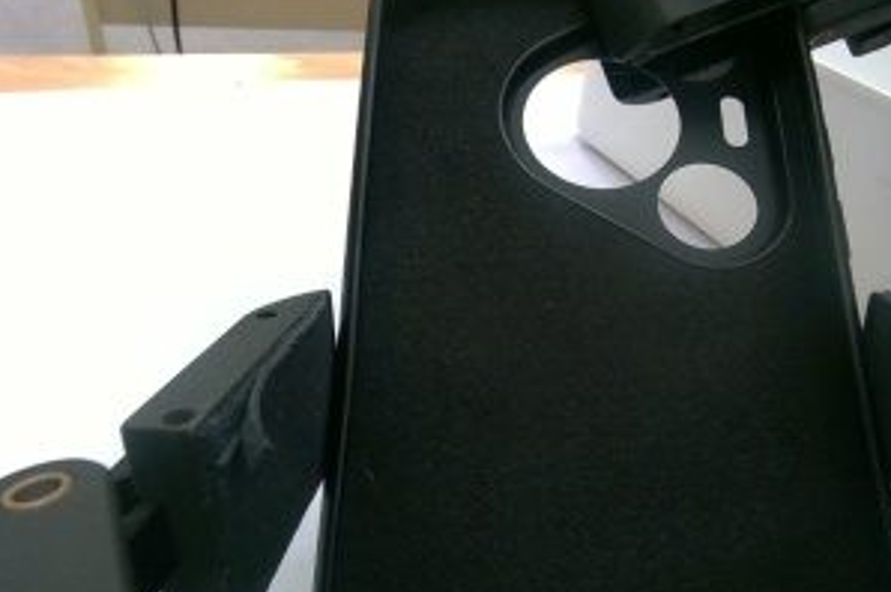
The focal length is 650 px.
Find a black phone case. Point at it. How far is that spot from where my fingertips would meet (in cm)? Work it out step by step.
Where the fingertips would meet: pixel (587, 331), depth ≈ 11.2 cm
Black phone case: pixel (611, 506), depth ≈ 8.9 cm
Forward = object depth - fingertip depth = 8.9 - 11.2 = -2.3 cm
Right of the fingertips ≈ 0.1 cm
Down from the fingertips ≈ 2.4 cm
Distance = √(forward² + right² + down²) = √((-2.3)² + 0.1² + 2.4²) = 3.3 cm
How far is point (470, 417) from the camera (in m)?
0.09
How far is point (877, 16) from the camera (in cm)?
14.0
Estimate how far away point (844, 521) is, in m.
0.09
